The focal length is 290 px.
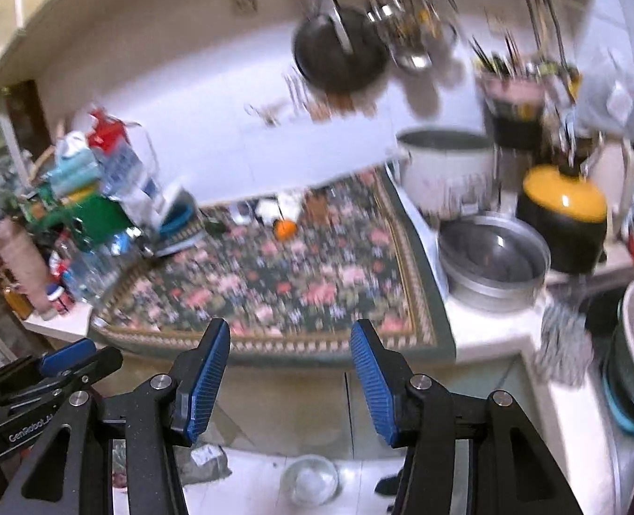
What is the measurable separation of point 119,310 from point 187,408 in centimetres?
65.6

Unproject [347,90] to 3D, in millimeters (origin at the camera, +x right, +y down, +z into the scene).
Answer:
(85, -420, 638)

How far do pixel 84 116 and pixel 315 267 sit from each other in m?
0.993

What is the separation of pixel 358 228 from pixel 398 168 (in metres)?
0.200

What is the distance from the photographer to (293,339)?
435mm

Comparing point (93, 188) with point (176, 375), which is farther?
point (93, 188)

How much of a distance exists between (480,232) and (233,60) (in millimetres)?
737

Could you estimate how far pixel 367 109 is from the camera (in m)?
0.693

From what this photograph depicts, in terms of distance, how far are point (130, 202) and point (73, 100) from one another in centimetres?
55.2

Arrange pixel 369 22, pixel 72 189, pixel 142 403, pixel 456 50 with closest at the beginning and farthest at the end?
1. pixel 142 403
2. pixel 369 22
3. pixel 456 50
4. pixel 72 189

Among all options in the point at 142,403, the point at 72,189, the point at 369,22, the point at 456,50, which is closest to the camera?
the point at 142,403

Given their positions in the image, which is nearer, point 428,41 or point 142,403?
point 142,403

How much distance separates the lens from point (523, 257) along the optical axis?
435 mm

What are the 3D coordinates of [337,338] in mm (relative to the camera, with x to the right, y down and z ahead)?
(33, 122, 424)

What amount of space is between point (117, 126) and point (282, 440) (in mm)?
1124

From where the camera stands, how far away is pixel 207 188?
85.9cm

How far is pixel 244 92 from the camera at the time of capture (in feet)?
2.230

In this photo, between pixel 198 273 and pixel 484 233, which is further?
pixel 198 273

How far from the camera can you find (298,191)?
0.817 m

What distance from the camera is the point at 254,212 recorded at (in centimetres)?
81.4

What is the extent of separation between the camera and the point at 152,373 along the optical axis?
56.4 centimetres

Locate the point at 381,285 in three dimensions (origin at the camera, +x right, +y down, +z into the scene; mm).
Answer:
(116, 49, 503)

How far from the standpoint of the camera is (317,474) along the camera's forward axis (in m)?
0.747
